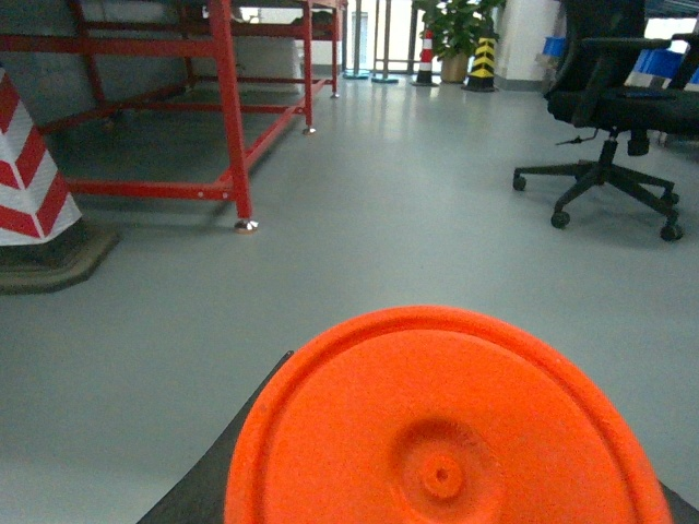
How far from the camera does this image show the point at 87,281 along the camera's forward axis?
3.884 ft

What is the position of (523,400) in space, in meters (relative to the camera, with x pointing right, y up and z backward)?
(0.028, -0.021, -0.073)

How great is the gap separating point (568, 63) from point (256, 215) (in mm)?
1229

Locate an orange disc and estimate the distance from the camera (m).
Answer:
(442, 426), 0.074 m

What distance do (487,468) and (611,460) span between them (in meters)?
0.02

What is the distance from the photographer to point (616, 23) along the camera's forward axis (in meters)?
1.61

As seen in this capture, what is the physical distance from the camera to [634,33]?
165.9 cm

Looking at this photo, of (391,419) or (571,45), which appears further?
(571,45)

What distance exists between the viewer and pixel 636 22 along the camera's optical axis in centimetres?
164.6

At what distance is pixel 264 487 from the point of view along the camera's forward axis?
72 millimetres

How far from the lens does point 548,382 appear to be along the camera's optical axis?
0.07m

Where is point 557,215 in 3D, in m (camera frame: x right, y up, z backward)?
(0.720, 0.201, -1.570)

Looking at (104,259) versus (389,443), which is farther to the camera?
(104,259)

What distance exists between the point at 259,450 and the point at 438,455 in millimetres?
30

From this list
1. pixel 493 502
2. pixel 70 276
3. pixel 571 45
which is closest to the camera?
pixel 493 502

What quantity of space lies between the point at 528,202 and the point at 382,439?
1.87 meters

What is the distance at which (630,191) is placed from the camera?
1616 mm

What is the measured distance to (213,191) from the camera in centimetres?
140.1
